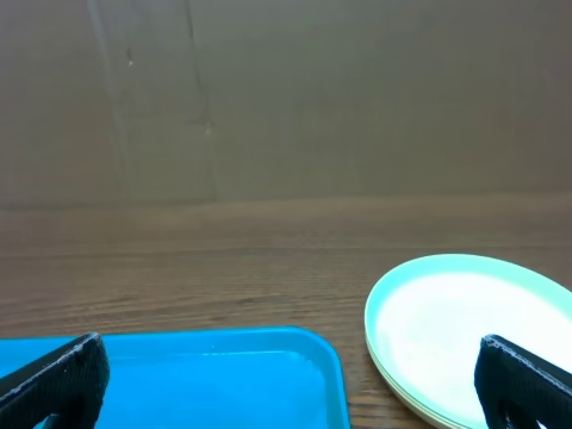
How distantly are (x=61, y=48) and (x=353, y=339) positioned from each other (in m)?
0.577

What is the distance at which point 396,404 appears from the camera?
0.283m

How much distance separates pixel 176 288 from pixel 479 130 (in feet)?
1.586

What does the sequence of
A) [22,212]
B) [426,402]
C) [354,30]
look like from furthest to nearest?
[22,212] → [354,30] → [426,402]

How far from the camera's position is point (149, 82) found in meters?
0.581

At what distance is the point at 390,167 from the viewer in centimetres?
60.8

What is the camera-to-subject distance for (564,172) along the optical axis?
592 mm

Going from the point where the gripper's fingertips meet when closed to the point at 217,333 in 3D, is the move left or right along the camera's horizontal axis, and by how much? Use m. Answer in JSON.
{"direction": "left", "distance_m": 0.061}

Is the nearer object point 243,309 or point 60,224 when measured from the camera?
point 243,309

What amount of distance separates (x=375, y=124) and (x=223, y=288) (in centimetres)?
33.6

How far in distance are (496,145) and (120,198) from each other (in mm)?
616

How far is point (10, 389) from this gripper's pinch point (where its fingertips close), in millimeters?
56

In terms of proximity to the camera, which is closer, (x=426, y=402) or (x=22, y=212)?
(x=426, y=402)

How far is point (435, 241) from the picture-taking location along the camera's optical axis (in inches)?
19.10

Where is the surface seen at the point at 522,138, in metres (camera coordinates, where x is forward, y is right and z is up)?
(0.575, 0.357, 0.114)

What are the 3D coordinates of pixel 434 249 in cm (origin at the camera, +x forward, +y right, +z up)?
(46.8, 18.1, -4.3)

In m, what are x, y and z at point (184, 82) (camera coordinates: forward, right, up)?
(0.577, -0.152, 0.197)

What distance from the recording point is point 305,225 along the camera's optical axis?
0.548m

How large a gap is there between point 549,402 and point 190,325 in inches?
13.77

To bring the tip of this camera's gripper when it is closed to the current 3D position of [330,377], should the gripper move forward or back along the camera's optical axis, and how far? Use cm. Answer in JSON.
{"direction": "forward", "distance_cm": 20.4}

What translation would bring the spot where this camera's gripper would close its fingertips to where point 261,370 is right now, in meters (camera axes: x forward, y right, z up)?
(0.225, -0.021, -0.094)

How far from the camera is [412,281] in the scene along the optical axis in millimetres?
378

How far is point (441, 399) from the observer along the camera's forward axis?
279 mm

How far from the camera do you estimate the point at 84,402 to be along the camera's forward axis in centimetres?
8.5

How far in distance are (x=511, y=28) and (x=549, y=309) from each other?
386 mm

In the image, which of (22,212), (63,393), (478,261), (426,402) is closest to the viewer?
(63,393)

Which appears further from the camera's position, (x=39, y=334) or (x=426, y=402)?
(x=39, y=334)
